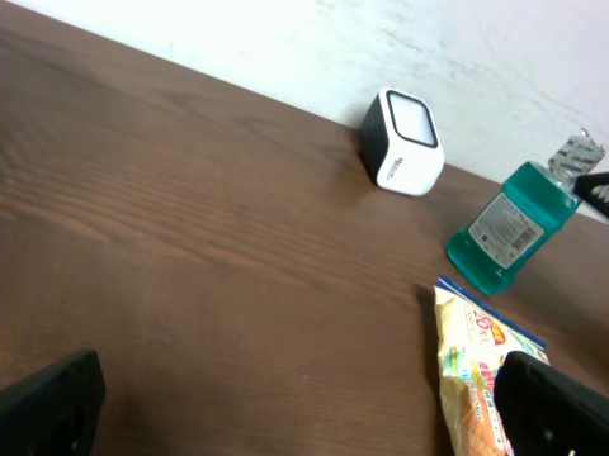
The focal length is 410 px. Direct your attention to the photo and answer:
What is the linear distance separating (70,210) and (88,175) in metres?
0.046

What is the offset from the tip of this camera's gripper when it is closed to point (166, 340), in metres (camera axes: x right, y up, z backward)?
(-0.083, -0.036, -0.161)

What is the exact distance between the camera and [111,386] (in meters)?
0.222

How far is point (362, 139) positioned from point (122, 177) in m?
0.345

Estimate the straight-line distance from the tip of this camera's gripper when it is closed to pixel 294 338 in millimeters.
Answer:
208

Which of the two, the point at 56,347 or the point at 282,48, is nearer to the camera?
the point at 56,347

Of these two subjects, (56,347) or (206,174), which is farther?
(206,174)

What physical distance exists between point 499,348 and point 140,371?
26.1 cm

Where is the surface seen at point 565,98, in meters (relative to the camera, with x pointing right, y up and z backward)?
(0.402, 0.201, -0.638)

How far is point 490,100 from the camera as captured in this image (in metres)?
0.629

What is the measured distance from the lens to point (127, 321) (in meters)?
0.254

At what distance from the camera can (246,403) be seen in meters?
0.247

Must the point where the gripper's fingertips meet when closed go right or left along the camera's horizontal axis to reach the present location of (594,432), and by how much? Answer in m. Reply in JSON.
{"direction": "right", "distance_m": 0.049}

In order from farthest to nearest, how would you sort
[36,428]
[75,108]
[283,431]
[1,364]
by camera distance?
[75,108] → [283,431] → [1,364] → [36,428]

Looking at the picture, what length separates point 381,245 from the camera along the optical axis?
0.434 meters

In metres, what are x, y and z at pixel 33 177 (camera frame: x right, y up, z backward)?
(-0.205, 0.038, -0.306)

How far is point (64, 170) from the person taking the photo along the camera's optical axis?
1.063 feet

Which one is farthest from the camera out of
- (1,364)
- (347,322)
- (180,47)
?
(180,47)

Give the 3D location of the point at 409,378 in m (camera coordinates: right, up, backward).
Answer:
(0.080, -0.115, -0.315)

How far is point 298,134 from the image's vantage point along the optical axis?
545 mm

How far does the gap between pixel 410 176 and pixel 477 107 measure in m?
0.211

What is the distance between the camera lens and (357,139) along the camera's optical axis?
1.998ft

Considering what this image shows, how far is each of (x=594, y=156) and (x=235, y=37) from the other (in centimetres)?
43.1

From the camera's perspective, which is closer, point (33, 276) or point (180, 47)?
point (33, 276)

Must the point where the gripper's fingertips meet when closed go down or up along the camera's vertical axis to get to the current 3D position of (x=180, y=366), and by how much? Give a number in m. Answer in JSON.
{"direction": "down", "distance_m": 0.050}

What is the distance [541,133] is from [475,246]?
1.178ft

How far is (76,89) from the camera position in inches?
16.27
